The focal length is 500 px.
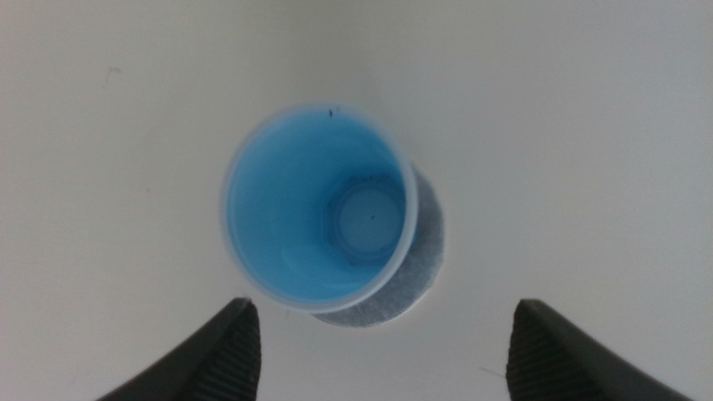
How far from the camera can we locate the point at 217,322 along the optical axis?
0.101 m

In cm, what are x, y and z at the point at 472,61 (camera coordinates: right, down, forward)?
(5.5, -6.6, 24.1)

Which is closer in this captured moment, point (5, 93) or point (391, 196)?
point (391, 196)

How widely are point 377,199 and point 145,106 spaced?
0.149 meters

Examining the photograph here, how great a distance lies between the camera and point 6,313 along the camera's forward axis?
12.19 inches

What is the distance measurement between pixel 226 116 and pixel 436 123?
0.377 ft

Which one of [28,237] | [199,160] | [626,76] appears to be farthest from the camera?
[28,237]

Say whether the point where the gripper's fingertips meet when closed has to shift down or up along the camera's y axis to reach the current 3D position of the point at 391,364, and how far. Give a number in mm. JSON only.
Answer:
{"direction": "down", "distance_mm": 47}

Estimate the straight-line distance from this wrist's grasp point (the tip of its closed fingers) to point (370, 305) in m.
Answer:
0.122

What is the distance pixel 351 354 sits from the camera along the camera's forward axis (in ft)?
0.802

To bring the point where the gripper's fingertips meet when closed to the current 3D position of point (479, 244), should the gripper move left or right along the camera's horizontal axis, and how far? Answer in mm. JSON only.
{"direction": "right", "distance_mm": 50}

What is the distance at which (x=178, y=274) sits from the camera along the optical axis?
27.7 cm

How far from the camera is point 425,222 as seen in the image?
0.239m

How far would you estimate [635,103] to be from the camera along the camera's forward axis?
0.222 meters

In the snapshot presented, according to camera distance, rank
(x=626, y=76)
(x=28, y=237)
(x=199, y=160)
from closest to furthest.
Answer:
1. (x=626, y=76)
2. (x=199, y=160)
3. (x=28, y=237)

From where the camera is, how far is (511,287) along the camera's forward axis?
23.0cm

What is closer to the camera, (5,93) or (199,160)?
(199,160)

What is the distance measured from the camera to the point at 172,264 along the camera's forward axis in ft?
0.913

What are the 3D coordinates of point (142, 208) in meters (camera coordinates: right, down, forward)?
(-0.122, 0.005, 0.287)

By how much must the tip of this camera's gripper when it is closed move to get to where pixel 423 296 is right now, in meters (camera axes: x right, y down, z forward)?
(0.025, 0.014, 0.117)

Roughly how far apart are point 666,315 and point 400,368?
0.392ft

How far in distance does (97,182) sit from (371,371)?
0.192m

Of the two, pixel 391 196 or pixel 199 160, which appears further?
pixel 199 160

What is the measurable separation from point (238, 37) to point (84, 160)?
0.393ft

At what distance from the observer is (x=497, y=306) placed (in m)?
0.230

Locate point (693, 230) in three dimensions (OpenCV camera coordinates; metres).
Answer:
(0.145, 0.013, 0.218)
